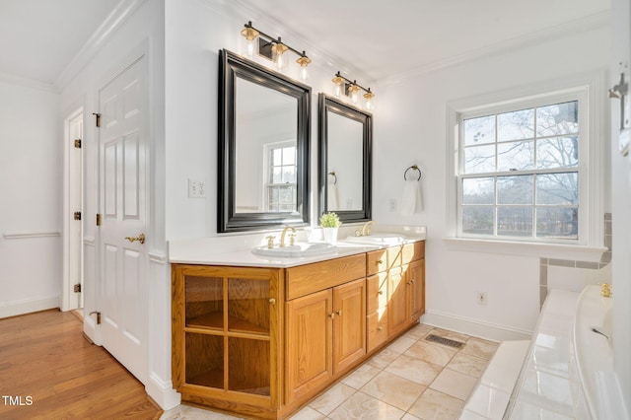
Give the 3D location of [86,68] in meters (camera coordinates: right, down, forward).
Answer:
(-2.00, -1.23, 2.77)

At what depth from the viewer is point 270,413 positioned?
5.57 feet

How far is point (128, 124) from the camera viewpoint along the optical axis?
2127 mm

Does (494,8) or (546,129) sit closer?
(494,8)

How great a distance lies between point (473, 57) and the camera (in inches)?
109

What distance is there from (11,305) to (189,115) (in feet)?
10.3

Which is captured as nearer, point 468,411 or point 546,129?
point 468,411

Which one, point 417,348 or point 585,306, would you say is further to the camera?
point 417,348

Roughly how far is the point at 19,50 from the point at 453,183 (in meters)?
3.95

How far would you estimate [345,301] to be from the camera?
6.86 ft

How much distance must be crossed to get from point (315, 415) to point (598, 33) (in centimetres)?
319

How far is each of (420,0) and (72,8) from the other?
2.31 metres

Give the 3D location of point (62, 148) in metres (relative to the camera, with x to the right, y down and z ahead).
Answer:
(-2.67, -0.65, 3.36)

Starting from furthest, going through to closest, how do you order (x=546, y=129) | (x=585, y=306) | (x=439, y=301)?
(x=439, y=301)
(x=546, y=129)
(x=585, y=306)

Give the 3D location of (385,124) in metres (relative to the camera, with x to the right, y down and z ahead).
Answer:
(0.73, -0.89, 3.31)

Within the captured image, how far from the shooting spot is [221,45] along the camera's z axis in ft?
6.68

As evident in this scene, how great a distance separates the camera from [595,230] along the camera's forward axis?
229cm

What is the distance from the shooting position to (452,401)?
1870 millimetres

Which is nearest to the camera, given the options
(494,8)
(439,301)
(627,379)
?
(627,379)

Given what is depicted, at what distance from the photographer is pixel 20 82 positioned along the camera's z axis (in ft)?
10.6

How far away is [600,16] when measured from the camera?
87.5 inches

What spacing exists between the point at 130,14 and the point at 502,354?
3.11 m

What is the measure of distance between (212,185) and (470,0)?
2059 mm
